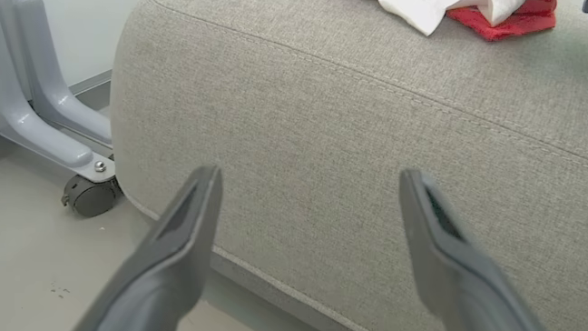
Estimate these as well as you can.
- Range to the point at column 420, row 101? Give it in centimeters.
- 29.8 centimeters
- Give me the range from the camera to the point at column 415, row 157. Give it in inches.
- 11.7 inches
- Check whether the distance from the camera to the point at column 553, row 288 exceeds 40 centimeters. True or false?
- False
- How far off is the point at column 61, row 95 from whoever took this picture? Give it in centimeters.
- 66.0 centimeters
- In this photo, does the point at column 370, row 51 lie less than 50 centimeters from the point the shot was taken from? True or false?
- True
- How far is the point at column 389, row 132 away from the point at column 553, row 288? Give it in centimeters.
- 14.6 centimeters
